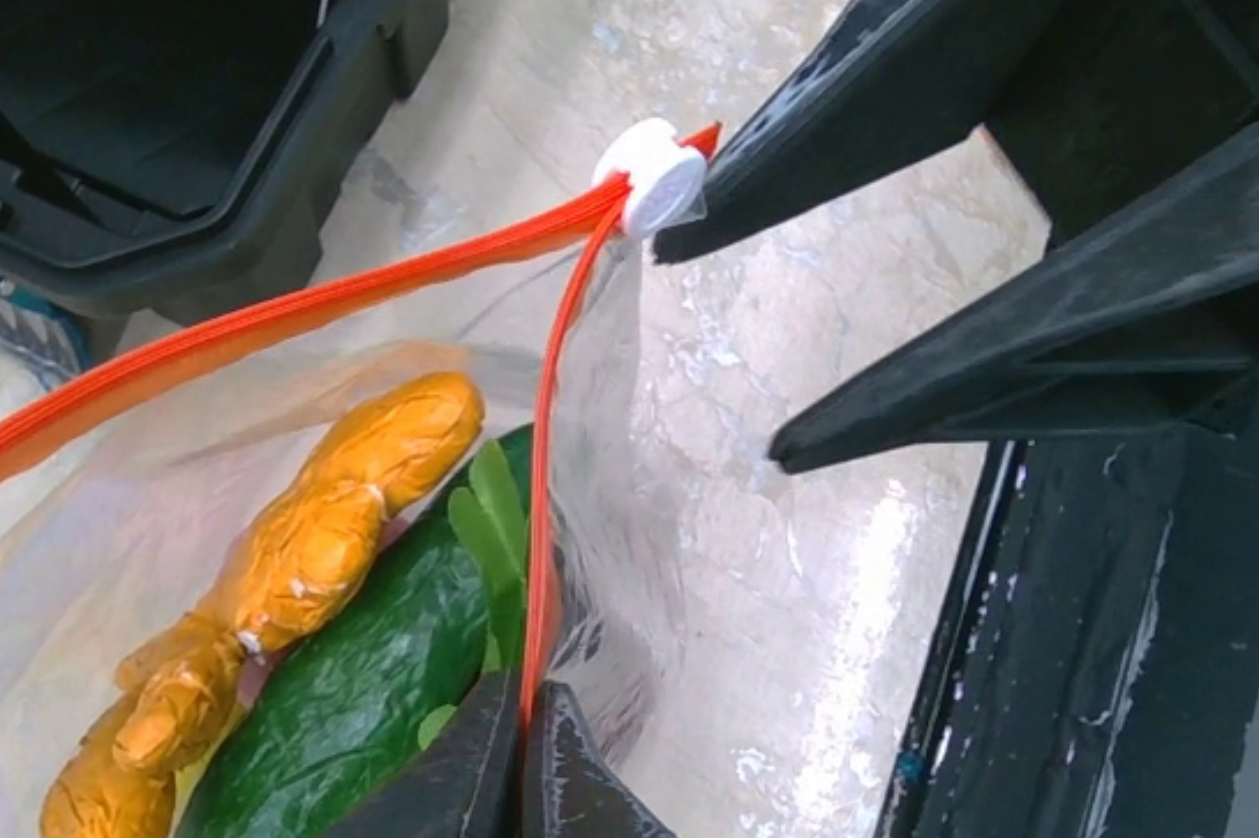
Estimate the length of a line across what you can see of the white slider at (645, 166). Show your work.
True size: about 1.7 cm
Endpoints: (621, 133), (687, 222)
Size in the image = sqrt((687 - 621)^2 + (222 - 133)^2) = 111 px
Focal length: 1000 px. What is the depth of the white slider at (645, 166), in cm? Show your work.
Distance from the camera = focal length * true size / size in the image = 1000 * 1.7 / 111 = 15.3 cm
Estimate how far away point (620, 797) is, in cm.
9.6
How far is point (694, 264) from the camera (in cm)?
40.8
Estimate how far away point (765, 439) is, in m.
0.40
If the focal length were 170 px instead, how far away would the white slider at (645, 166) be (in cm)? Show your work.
Distance from the camera = focal length * true size / size in the image = 170 * 1.7 / 111 = 2.6 cm
